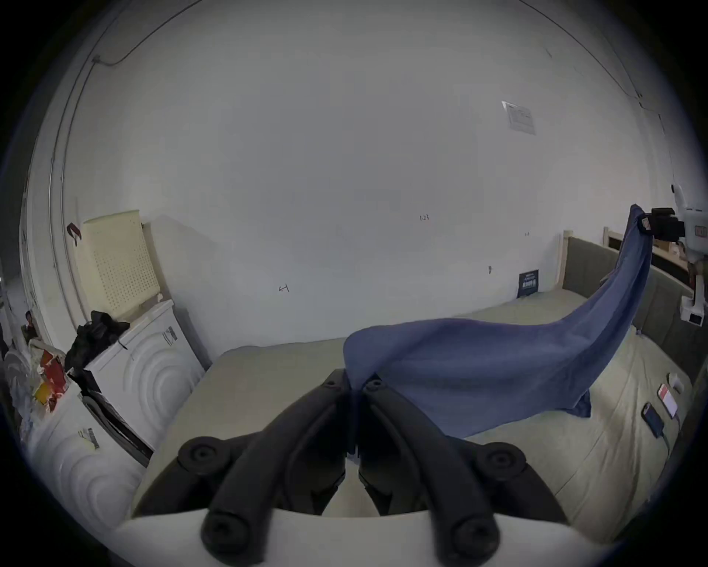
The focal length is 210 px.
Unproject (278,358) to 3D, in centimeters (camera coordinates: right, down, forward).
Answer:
(-32.8, 32.5, 83.8)

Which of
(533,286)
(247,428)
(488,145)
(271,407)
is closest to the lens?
(247,428)

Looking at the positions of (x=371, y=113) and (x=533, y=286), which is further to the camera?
(x=533, y=286)

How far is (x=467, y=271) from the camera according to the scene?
34.80 inches

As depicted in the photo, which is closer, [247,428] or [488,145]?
[247,428]

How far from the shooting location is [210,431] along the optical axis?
46.5cm

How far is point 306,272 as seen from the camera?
0.857m

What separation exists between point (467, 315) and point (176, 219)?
148.7 cm

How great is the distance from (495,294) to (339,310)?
0.807m

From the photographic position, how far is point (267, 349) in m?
0.921

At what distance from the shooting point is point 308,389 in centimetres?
64.8

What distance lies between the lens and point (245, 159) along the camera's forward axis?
675 millimetres

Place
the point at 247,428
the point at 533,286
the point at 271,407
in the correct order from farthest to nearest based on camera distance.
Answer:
the point at 533,286 > the point at 271,407 > the point at 247,428

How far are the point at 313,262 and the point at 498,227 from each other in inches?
34.31

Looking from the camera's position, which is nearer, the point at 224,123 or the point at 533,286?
the point at 224,123

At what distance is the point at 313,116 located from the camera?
0.633m

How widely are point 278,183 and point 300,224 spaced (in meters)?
0.191

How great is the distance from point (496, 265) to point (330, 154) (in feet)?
2.975

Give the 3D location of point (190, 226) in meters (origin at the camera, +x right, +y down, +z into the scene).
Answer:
(-0.758, -0.271, 0.753)

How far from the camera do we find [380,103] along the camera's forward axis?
620 millimetres

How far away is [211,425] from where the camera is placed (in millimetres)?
489

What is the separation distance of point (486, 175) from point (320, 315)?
0.988 m

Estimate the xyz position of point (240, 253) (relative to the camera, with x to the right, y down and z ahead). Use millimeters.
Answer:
(-490, -133, 814)
